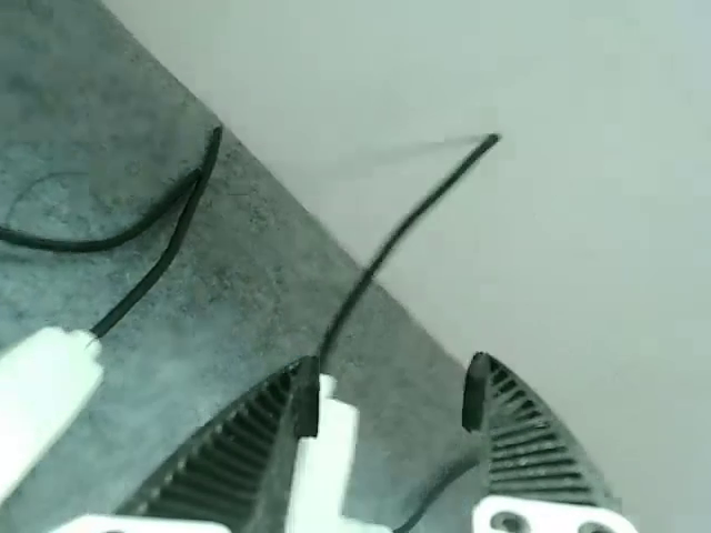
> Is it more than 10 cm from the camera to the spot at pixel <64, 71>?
Yes.
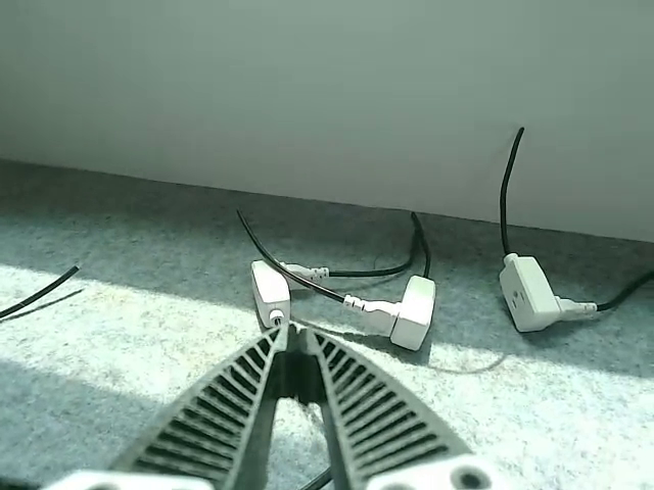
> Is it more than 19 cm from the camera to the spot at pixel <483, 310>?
Yes.
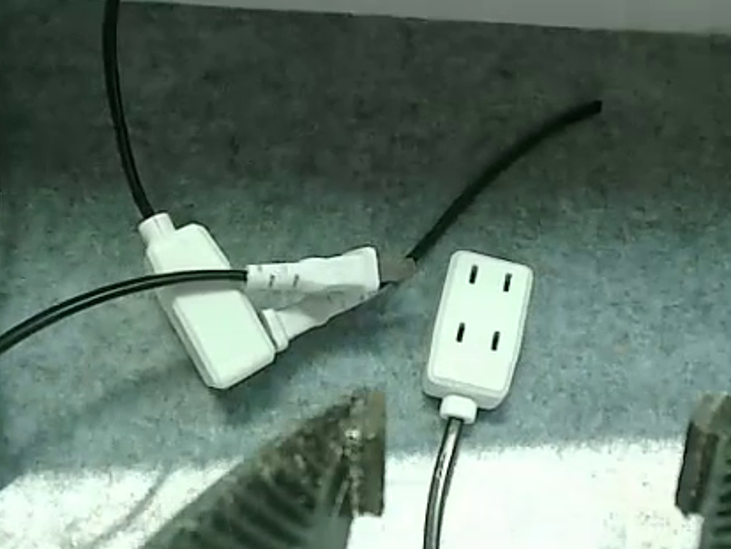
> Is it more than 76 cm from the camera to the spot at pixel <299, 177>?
No.
